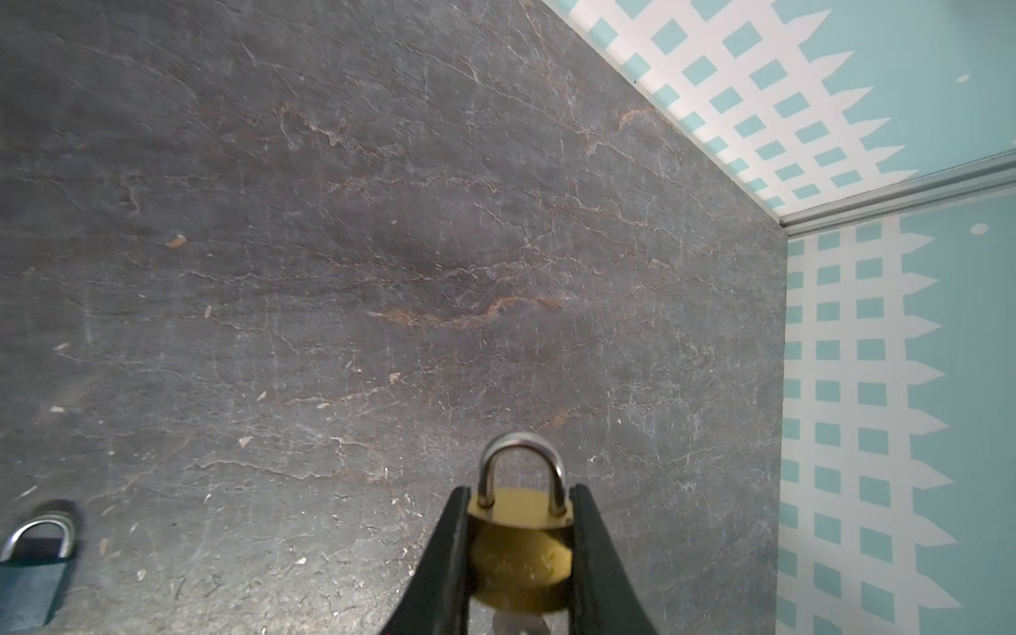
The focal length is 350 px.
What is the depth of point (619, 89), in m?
0.412
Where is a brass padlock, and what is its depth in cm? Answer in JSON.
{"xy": [520, 554], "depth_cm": 7.0}
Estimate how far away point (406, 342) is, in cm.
25.9
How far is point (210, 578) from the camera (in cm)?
19.2
